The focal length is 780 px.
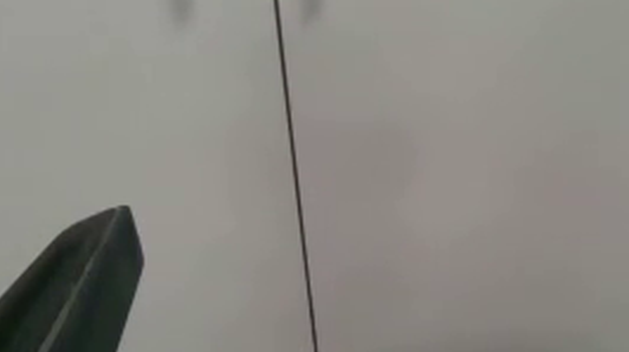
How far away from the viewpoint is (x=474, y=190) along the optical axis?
22.74 inches

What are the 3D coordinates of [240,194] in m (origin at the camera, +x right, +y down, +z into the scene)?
(-0.054, 0.016, 0.586)

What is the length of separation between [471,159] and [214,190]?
0.193 meters

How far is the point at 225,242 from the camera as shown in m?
0.618

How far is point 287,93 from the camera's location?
0.535 meters

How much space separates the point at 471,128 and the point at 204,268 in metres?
0.247

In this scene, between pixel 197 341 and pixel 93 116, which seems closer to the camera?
pixel 93 116

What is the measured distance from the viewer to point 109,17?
19.88 inches

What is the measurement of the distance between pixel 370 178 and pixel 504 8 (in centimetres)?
15.8

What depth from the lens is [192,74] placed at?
1.726 feet

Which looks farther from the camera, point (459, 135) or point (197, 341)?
point (197, 341)

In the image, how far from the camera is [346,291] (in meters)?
0.649

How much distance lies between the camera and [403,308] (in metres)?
0.660

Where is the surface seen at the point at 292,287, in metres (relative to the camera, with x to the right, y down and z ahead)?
(-0.017, 0.095, 0.646)

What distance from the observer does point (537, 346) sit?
687mm

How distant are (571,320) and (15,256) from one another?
476mm

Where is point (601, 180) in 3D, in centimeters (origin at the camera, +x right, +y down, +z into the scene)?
(21.7, 0.4, 56.7)

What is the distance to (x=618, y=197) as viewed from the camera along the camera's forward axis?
0.575 metres

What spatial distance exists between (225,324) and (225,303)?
0.093 feet

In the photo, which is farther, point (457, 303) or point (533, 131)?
point (457, 303)

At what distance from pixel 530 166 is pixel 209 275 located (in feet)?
0.900
